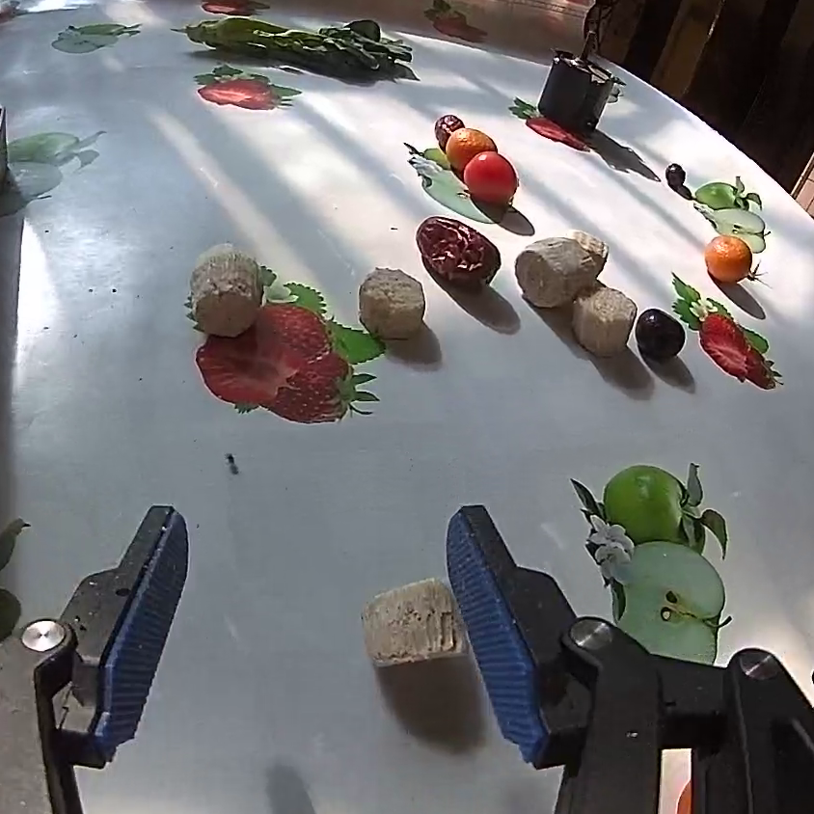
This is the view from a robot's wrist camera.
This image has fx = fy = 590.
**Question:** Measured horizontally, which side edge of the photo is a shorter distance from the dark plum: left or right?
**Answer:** Right.

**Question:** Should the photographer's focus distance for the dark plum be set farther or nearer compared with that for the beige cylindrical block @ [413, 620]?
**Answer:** Farther.

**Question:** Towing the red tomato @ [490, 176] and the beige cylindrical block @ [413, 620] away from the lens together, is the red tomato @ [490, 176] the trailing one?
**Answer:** No.

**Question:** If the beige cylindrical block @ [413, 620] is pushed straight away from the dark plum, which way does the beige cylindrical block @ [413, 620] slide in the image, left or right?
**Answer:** Left.

